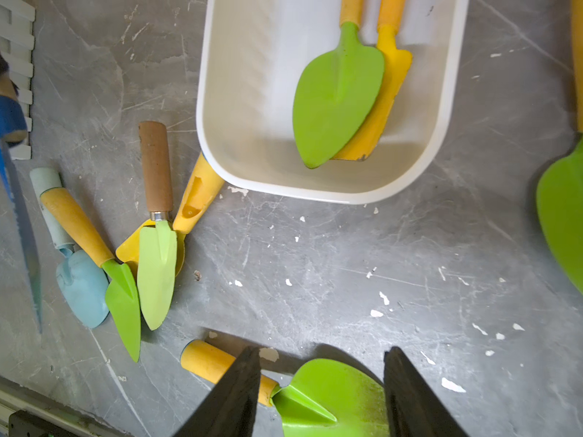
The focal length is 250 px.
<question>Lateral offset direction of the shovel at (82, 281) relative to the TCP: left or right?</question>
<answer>left</answer>
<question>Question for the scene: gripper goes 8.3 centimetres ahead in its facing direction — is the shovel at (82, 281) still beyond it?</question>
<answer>yep</answer>
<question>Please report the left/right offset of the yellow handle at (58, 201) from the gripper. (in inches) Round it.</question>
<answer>12 inches to the left</answer>
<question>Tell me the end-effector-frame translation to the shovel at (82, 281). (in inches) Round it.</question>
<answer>11 inches to the left, then 4 inches down, then 7 inches forward</answer>
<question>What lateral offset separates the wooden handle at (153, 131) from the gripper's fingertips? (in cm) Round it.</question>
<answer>15 centimetres to the left</answer>
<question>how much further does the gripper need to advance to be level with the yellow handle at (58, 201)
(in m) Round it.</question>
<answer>0.20 metres</answer>
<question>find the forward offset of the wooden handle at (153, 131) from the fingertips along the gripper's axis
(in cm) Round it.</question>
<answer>18 centimetres</answer>
